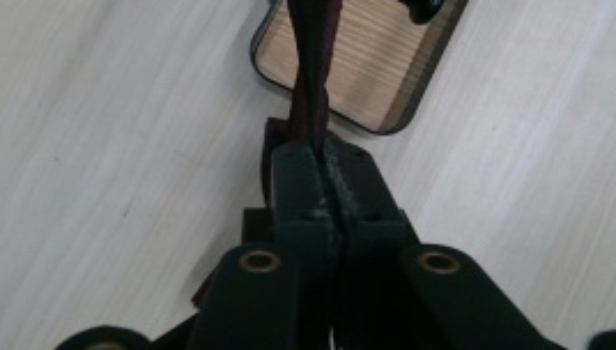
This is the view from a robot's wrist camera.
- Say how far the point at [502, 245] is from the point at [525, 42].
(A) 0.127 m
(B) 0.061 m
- A
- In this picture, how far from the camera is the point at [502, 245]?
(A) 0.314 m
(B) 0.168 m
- A
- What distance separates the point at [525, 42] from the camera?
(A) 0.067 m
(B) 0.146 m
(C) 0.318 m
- C
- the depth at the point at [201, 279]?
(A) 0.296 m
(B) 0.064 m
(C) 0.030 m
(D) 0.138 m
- A
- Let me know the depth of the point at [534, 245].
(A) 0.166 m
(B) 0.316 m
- B
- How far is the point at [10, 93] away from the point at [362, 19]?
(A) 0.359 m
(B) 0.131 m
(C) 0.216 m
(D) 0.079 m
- C
